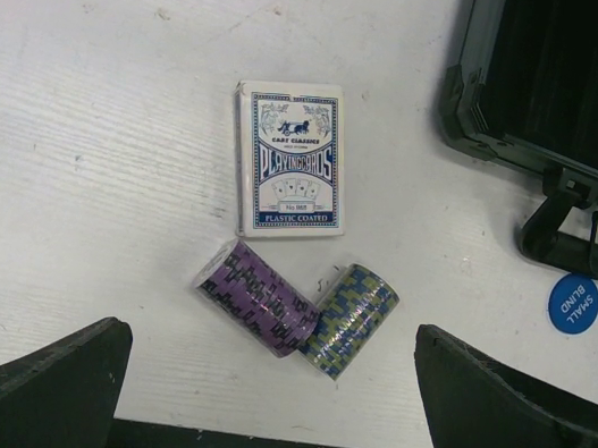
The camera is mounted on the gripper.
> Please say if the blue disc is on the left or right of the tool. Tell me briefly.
With the gripper as reference, the blue disc sits to the right.
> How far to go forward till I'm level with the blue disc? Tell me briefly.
To be level with the blue disc, the gripper must still advance 15.6 centimetres.
